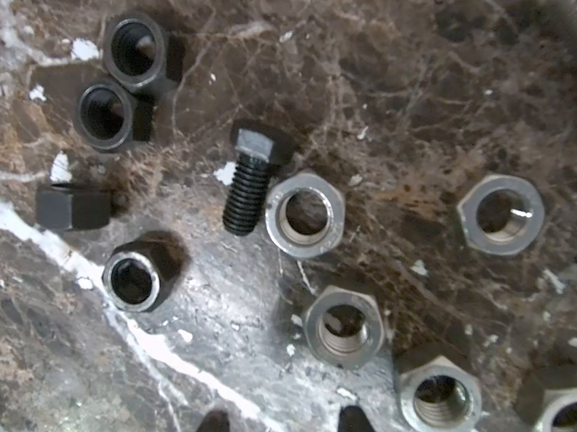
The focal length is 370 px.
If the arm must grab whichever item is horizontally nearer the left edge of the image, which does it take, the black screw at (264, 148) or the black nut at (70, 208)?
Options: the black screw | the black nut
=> the black nut
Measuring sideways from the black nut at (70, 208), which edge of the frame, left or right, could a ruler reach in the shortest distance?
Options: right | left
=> left
